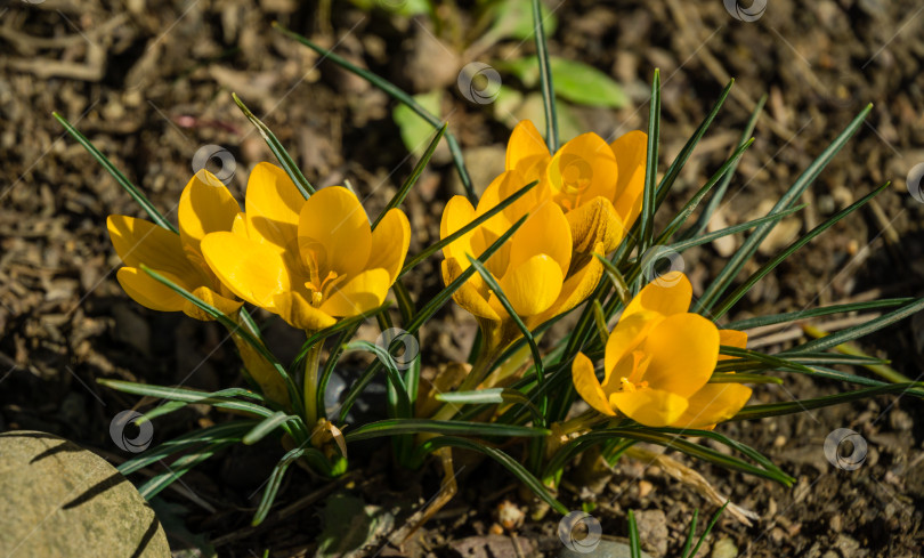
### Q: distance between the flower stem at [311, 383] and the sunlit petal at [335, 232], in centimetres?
I'd say 5 cm.

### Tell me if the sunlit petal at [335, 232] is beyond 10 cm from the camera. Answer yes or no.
Yes.

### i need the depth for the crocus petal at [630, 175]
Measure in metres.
Around 0.32 m.

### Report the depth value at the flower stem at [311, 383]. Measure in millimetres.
Around 334 mm.

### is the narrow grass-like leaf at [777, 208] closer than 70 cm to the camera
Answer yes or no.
Yes.

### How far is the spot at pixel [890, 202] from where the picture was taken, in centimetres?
Looks like 48 cm.

